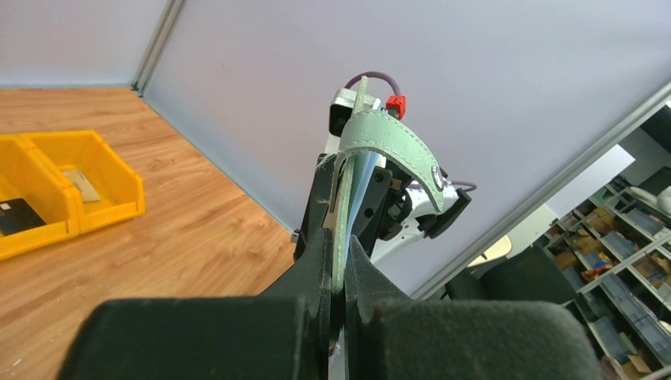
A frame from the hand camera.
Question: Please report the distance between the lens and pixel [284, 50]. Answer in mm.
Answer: Close to 871 millimetres.

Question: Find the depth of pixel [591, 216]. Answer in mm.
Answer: Looks like 5497 millimetres.

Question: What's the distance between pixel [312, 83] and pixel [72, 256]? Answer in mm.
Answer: Estimated: 624 millimetres.

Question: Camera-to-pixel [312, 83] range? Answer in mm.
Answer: Pixel [312, 83] sits about 878 millimetres away.

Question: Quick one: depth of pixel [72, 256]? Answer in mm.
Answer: That's 525 millimetres.

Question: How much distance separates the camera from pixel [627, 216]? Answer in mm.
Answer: Roughly 4833 millimetres.

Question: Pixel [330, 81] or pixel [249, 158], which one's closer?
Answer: The nearer one is pixel [330, 81].

